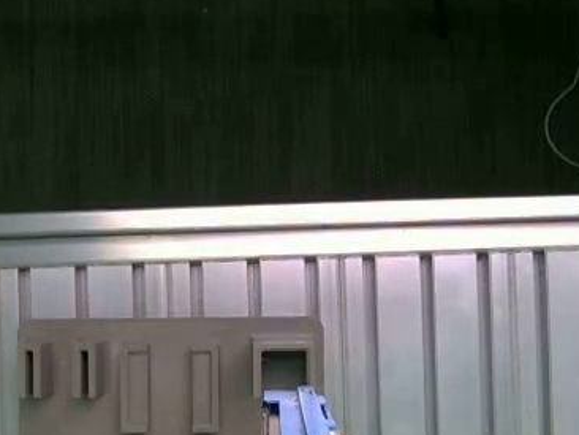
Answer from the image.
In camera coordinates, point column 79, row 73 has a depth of 4 feet.
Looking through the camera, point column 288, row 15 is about 4 feet away.
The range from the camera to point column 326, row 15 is 4 feet.
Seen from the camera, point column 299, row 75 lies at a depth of 4 feet.
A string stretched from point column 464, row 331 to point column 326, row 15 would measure 3 feet.
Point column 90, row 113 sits 4 feet from the camera.
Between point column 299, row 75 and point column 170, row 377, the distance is 3 feet.
